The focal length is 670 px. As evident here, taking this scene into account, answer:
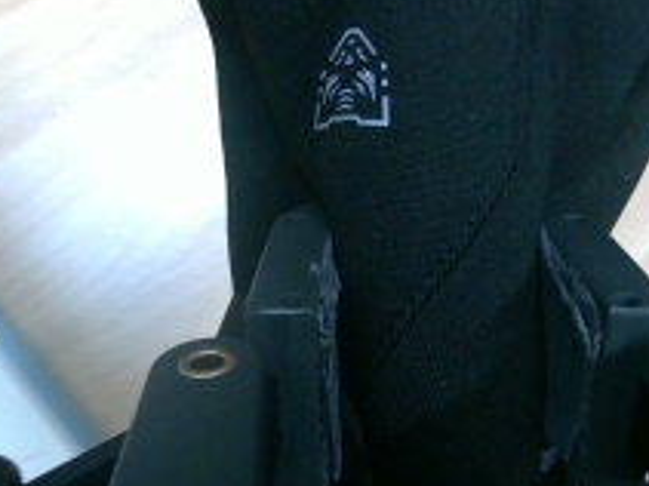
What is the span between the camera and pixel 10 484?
0.06 metres

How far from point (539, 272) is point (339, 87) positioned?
38 mm

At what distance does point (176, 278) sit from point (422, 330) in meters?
0.18

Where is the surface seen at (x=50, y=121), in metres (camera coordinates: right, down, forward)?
(-0.108, -0.048, 0.276)

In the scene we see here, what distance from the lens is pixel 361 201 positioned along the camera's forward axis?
9.1cm

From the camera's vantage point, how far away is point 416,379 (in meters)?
0.09

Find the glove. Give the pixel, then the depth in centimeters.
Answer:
(441, 133), 8.9 centimeters

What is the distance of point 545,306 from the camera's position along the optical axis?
9.1cm

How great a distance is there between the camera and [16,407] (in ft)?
0.78

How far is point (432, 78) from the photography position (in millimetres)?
89

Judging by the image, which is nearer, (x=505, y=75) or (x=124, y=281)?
(x=505, y=75)

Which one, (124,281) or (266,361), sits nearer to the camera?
(266,361)

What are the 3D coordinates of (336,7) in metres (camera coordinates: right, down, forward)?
(0.002, -0.032, 0.092)

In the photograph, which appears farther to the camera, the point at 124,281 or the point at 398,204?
the point at 124,281

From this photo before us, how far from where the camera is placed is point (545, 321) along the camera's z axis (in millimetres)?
90

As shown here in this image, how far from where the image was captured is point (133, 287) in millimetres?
257

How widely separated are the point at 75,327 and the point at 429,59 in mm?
200

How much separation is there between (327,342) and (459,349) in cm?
1.9
